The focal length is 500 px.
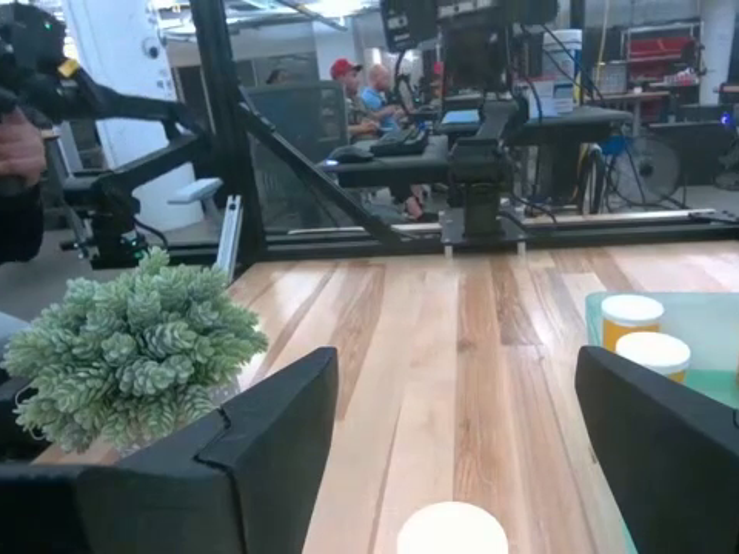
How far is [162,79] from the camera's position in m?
3.510

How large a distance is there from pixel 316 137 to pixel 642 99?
8.528ft

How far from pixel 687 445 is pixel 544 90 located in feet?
4.561

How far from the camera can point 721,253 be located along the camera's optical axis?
636mm

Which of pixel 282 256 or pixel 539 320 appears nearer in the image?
pixel 539 320

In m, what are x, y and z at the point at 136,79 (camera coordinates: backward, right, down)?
(-3.437, -1.540, -1.316)

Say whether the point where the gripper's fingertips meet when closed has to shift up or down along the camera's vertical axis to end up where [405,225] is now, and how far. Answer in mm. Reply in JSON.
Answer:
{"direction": "up", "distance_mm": 102}

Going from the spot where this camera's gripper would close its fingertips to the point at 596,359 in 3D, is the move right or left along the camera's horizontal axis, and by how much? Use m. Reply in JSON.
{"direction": "right", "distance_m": 0.025}

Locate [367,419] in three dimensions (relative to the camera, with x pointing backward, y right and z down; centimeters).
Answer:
(-40.2, -0.1, 11.4)

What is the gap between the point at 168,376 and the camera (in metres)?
0.309

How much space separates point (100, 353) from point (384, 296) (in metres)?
0.362

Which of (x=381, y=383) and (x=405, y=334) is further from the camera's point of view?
(x=405, y=334)

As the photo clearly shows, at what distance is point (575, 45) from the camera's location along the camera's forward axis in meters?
1.307

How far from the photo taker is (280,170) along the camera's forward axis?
0.767 meters

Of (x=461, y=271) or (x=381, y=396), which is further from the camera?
(x=461, y=271)

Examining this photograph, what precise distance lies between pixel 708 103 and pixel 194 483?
4434 mm

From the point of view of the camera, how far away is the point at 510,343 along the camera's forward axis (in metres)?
0.482

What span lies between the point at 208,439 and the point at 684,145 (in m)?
3.850

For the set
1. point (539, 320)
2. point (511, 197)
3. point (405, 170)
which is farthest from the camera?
point (405, 170)

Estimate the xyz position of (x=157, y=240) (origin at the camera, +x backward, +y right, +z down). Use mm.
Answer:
(-899, -366, -63)

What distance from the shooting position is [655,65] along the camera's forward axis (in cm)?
339.4

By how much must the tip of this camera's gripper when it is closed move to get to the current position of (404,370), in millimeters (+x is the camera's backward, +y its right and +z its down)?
(-353, 13, 67)

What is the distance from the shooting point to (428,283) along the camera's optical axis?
65.0 centimetres

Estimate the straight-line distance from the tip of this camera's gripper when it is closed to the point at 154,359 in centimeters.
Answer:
26.0

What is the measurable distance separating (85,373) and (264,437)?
28.9cm

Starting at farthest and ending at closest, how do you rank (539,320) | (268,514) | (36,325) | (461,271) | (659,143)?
(659,143)
(461,271)
(539,320)
(36,325)
(268,514)

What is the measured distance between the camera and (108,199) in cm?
81.6
